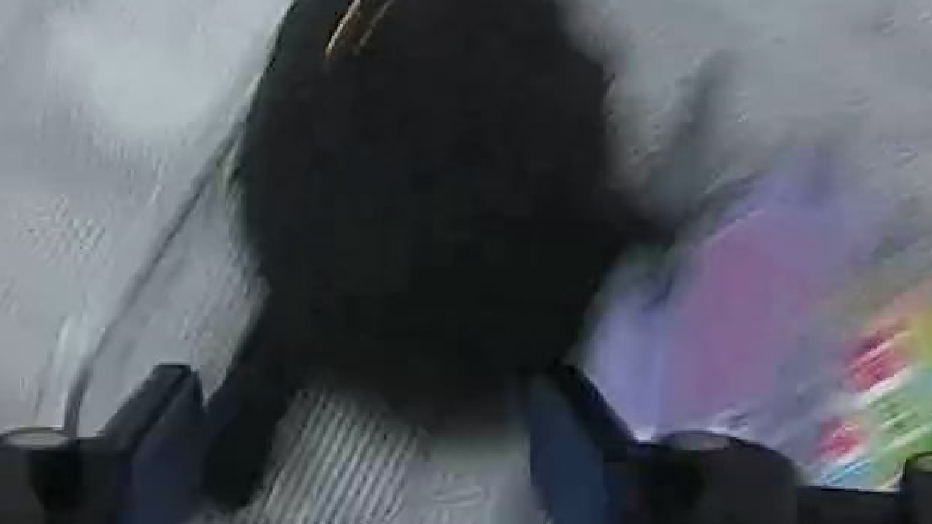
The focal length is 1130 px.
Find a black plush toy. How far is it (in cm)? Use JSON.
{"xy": [439, 222], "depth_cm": 19.1}
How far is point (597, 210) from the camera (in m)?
0.191
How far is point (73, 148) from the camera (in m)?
0.277
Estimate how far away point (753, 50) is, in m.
0.253
